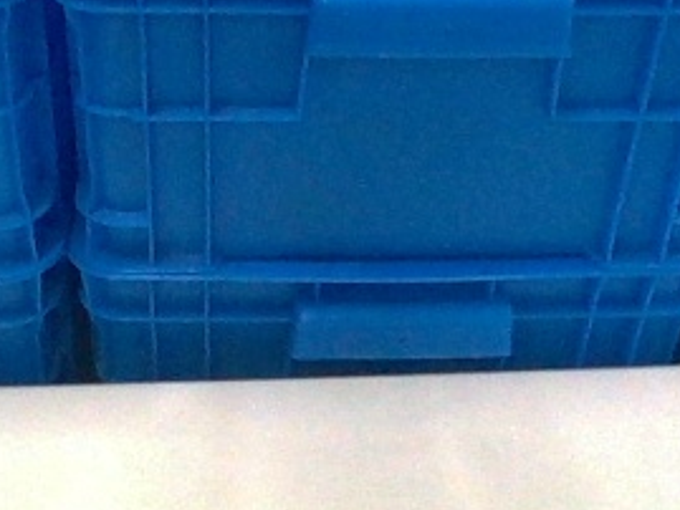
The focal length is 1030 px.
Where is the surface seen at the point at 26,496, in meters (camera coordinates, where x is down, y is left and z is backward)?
(0.100, 0.131, -0.420)

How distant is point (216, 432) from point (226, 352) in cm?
5.7

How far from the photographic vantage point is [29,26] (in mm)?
409

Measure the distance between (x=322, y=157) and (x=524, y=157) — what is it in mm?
89

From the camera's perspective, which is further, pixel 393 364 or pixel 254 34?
pixel 393 364

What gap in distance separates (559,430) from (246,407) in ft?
0.465

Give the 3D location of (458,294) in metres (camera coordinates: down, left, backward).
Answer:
(0.018, -0.055, -0.497)

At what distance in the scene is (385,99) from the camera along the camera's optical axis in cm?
43.2

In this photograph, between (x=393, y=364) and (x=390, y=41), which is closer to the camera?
(x=390, y=41)

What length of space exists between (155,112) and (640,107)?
8.16 inches

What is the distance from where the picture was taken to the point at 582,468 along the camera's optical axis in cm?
45.6

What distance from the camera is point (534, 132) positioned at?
0.450 metres

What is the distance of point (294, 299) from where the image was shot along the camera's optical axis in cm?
48.7

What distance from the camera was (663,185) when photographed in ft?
1.562

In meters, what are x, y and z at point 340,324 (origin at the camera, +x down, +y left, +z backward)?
(0.032, 0.001, -0.485)

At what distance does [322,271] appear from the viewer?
1.559 feet

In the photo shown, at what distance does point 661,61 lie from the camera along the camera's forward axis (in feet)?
1.436

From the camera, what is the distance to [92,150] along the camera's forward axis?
0.438 metres

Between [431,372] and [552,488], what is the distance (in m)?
0.097

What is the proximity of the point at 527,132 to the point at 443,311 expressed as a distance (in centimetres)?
9.6
